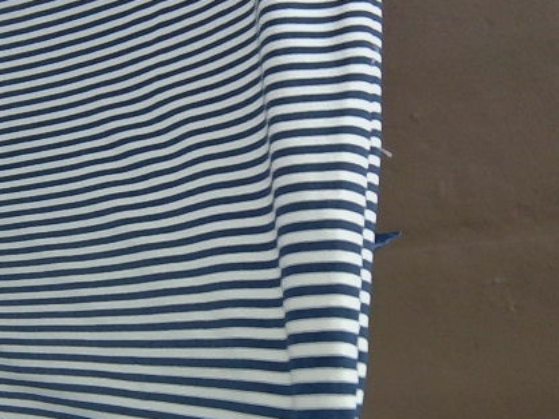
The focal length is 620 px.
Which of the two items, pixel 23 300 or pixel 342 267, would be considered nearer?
pixel 342 267

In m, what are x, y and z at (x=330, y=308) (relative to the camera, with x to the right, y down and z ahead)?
(0.014, 0.028, 0.175)

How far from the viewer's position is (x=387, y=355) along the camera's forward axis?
0.307m

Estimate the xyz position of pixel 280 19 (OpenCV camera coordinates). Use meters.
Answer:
(0.000, -0.063, 0.207)

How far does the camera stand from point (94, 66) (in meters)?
0.255

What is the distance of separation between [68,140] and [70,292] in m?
0.062

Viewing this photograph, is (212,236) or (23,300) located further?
(23,300)

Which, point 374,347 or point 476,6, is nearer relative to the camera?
point 476,6

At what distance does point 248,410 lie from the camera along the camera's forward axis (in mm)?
189

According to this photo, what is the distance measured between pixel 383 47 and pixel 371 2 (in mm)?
81

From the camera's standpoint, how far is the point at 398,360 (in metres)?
0.306

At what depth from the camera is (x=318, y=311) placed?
17.6 cm

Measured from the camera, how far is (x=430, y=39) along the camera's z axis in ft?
0.925

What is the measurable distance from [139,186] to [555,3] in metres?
0.192

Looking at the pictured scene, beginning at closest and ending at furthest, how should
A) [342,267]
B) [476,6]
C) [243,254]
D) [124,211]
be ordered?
[342,267], [243,254], [124,211], [476,6]

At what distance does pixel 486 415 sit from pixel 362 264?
163 mm

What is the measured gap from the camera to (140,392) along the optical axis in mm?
206

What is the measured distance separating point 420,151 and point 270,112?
0.114m

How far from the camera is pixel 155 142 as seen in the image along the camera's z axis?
0.784 feet

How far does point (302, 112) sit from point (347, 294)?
59 mm

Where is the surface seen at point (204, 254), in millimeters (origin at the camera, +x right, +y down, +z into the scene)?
(-26, 16, 217)

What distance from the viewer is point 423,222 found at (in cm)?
29.3

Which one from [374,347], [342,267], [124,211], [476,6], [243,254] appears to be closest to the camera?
[342,267]
